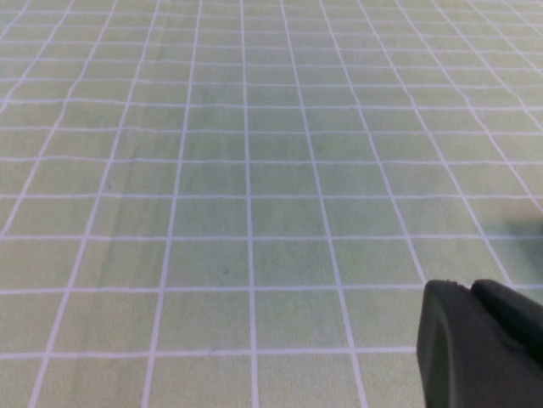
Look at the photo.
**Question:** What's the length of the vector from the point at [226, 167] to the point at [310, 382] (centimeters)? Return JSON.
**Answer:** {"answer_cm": 17.5}

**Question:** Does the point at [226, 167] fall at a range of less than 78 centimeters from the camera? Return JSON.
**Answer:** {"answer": true}

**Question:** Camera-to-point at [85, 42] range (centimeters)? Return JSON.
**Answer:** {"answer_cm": 51.2}

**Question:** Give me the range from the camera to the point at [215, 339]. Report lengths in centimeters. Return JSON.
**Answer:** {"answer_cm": 25.6}

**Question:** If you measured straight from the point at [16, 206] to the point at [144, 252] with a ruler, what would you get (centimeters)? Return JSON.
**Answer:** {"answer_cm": 9.4}

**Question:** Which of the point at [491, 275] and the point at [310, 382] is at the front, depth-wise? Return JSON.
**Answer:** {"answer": "point at [310, 382]"}

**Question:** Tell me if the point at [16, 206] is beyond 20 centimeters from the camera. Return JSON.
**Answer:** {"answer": true}

